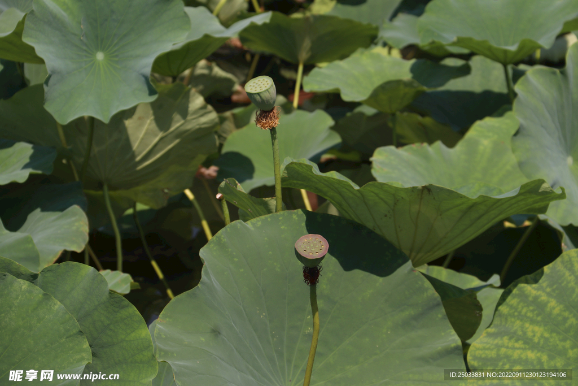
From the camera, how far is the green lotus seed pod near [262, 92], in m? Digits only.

1.12

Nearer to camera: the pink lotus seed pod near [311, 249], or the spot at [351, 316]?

pink lotus seed pod near [311, 249]

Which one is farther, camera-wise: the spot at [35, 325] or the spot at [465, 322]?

spot at [465, 322]

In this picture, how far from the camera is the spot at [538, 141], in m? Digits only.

1.65

